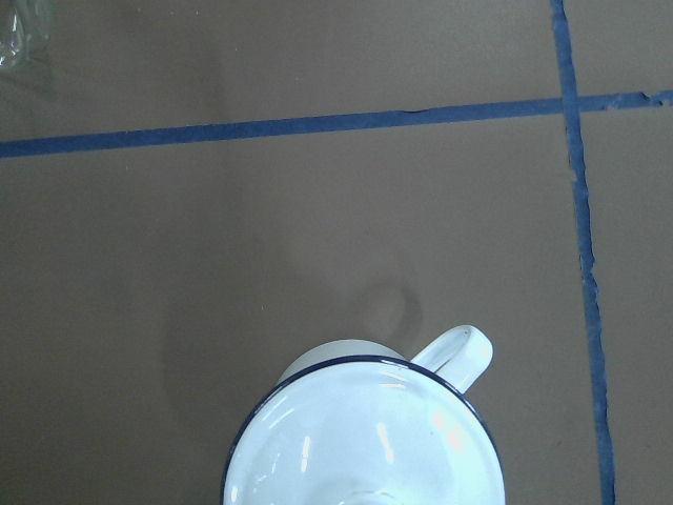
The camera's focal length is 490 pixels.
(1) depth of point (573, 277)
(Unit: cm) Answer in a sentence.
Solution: Measured from the camera, point (573, 277) is 29.4 cm away.
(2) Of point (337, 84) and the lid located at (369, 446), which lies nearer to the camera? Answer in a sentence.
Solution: Looking at point (337, 84) and the lid located at (369, 446), the camera sits closer to the lid located at (369, 446).
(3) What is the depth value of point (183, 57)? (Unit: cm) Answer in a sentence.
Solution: The picture puts point (183, 57) at a depth of 29.1 cm.
